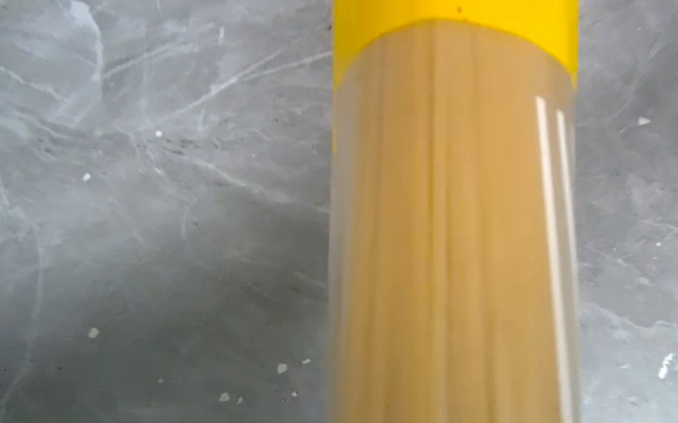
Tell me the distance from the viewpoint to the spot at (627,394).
About 0.212 m from the camera.

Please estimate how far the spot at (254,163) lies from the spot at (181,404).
0.109 m

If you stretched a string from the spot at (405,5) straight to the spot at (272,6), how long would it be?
I get 0.206 m.

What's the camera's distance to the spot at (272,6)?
Close to 0.295 m.

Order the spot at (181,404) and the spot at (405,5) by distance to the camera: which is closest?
The spot at (405,5) is nearer.

